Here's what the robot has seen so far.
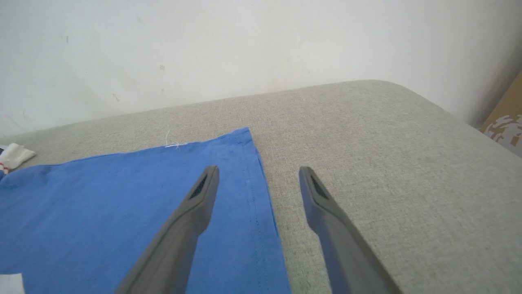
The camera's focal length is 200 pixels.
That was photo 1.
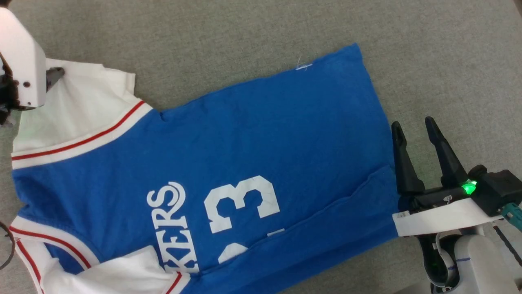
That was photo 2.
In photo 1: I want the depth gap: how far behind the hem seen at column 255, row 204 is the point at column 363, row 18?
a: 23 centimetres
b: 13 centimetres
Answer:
a
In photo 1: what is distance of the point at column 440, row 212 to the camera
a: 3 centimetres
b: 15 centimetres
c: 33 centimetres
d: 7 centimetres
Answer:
b
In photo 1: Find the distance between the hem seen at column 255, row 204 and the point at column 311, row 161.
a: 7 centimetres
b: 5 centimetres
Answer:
a
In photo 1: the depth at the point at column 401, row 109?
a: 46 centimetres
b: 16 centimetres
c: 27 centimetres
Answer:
c
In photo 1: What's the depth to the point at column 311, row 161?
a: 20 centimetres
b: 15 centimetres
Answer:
a
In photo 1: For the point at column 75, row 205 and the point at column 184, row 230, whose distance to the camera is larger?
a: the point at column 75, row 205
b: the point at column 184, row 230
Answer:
a
